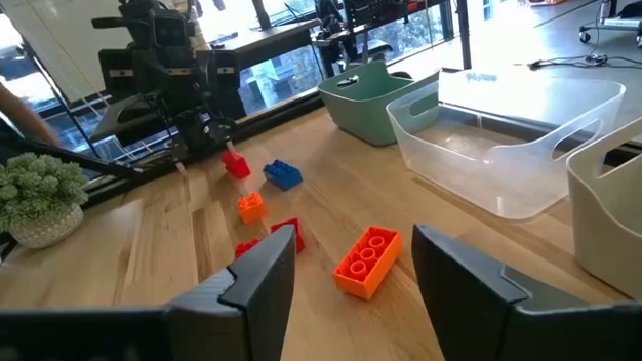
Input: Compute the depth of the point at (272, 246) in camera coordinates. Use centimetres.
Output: Roughly 8.7 centimetres.
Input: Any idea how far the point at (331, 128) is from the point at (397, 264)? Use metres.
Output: Roughly 0.380 metres.
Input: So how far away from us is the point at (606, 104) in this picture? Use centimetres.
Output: Roughly 26.2 centimetres.
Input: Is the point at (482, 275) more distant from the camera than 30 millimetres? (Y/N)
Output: Y.
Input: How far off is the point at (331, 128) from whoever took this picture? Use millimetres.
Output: Roughly 632 millimetres.
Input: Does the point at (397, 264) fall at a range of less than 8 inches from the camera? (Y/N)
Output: N.
